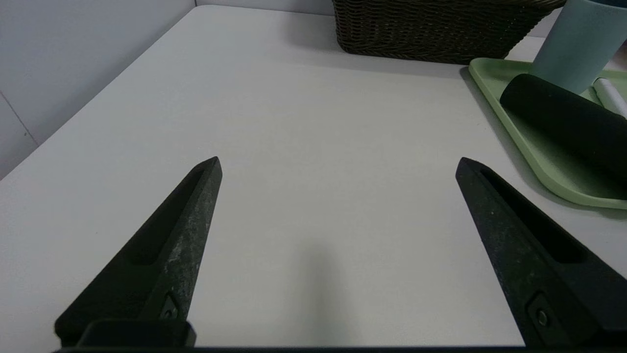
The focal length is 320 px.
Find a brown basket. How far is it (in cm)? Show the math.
Pixel: (443, 31)
Edges: (336, 32), (528, 32)
Span in the image = 528 - 336 = 192 px
Physical span ≈ 23.9 cm
Depth = focal length * physical span / span in the image = 320 * 23.9 / 192 = 39.8 cm
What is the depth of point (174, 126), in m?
0.299
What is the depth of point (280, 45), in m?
0.449
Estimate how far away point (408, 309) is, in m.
0.187
